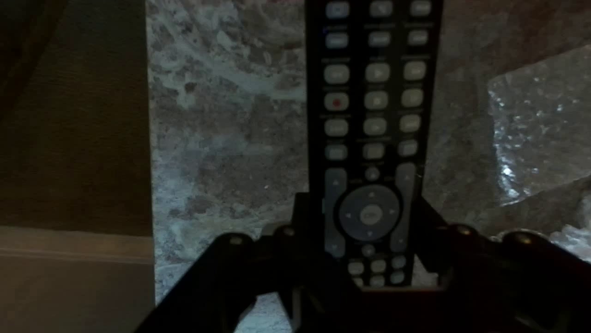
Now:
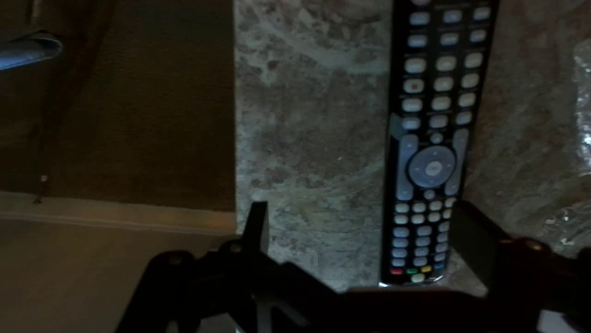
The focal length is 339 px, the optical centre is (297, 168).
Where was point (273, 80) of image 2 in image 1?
[191, 103]
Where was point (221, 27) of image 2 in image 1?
hidden
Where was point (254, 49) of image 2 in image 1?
[169, 70]
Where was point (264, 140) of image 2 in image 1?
[183, 166]
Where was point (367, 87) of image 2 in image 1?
[291, 114]
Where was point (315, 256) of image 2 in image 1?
hidden
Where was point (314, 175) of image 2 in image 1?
[239, 204]
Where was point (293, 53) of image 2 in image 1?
[212, 76]
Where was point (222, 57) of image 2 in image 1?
hidden
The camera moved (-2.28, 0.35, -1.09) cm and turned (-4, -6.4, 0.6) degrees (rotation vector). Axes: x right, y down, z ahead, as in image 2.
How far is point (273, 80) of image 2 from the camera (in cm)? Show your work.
Same point in image 1: (191, 103)
Lens distortion: small
Corrected for the turn = (191, 103) rotated by (4, 6.4, -0.6) degrees = (229, 81)
Parallax in x = 229 - 273 = -44 px
Pixels from centre = 229 - 297 = -68 px
Depth = (focal length * move right - pixels from centre * move ahead) / parallax = (339 * (-2.28) - (-68) * (-1.09)) / (-44) = (-772.92 - 74.12) / (-44) = -847.04 / (-44) = 19.3 cm
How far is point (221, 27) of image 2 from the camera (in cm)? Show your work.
Same point in image 1: hidden, so can't triangulate
Estimated depth ≈ 70.8 cm
